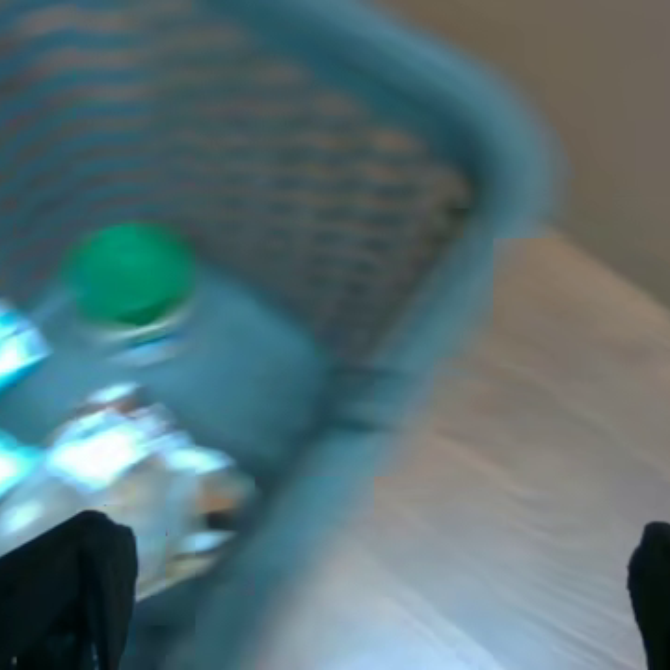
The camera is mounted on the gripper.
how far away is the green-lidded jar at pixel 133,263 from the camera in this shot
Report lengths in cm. Approximately 37.6 cm.
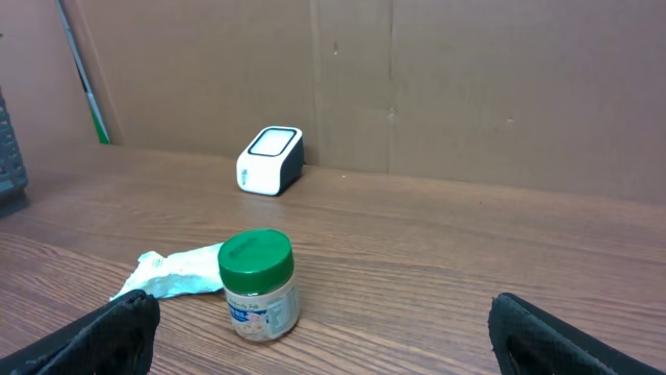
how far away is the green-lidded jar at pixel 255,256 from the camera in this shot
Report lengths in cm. Approximately 29.2 cm.
